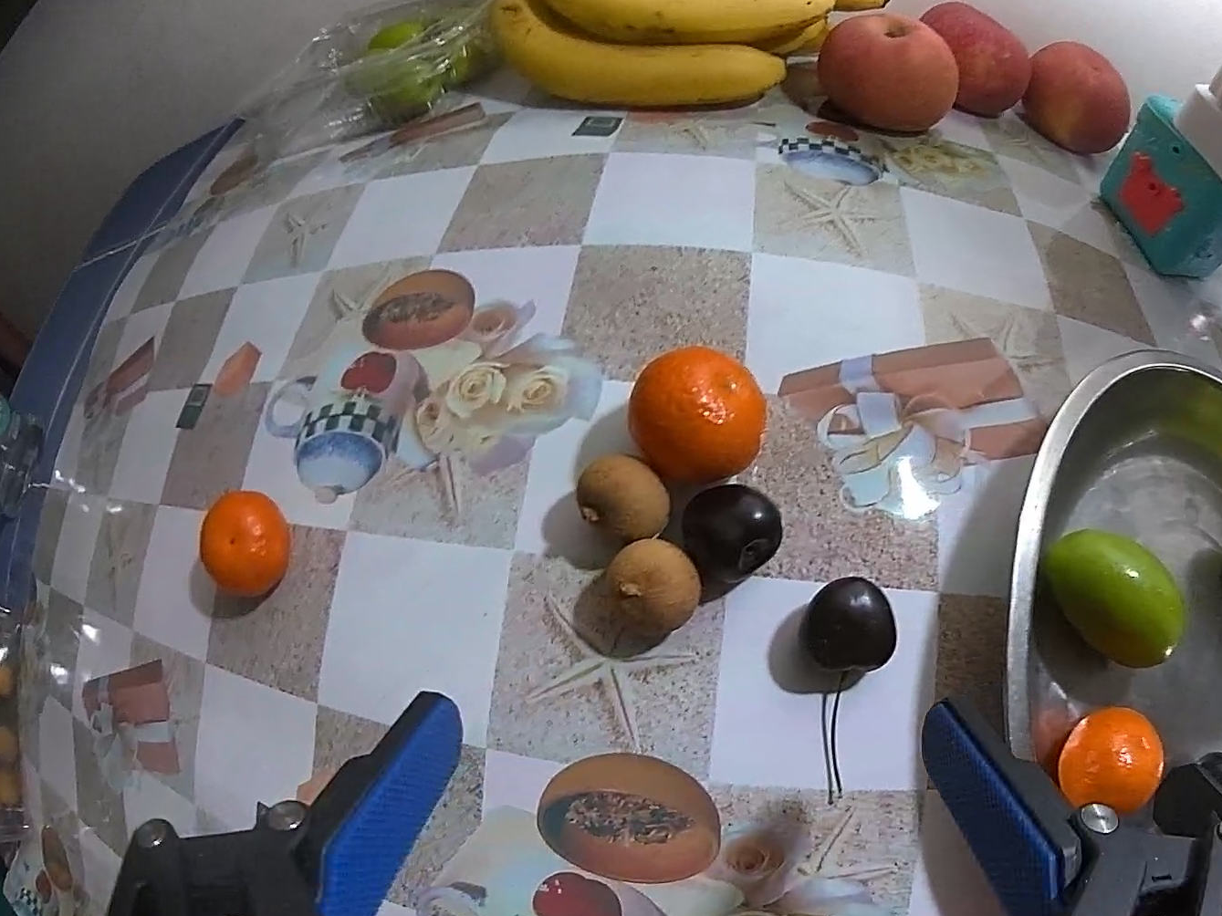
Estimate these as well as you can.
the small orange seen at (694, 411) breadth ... 3.8 cm
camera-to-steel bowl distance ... 17.1 cm
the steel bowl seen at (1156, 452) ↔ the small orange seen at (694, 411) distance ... 19.6 cm
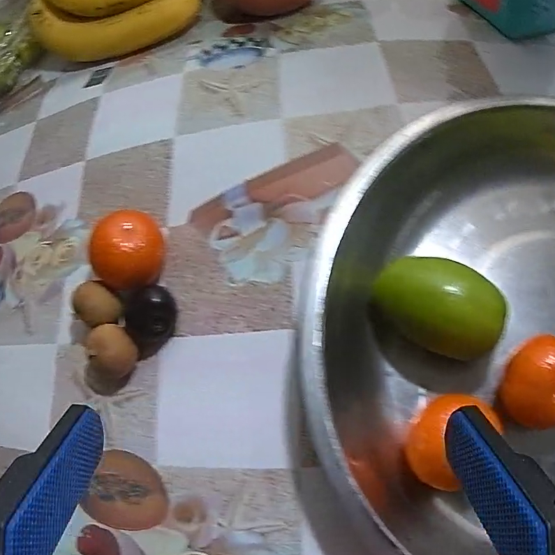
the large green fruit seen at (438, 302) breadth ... 3.6 cm
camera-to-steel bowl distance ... 19.0 cm
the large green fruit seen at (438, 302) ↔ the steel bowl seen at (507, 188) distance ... 8.9 cm
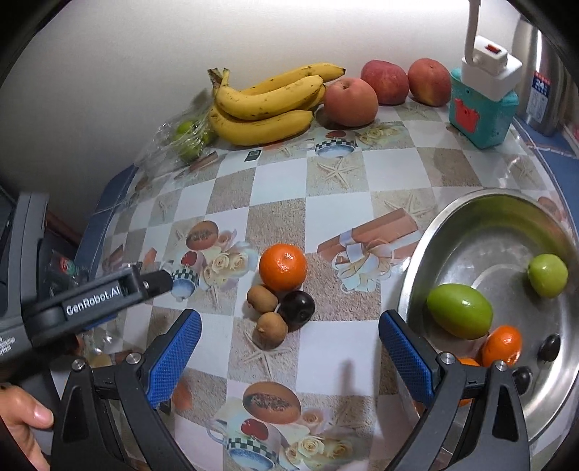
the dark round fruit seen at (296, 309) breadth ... 2.8 cm
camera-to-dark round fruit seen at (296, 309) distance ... 16.6 cm
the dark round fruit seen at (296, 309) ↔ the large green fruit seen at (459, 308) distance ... 12.2 cm
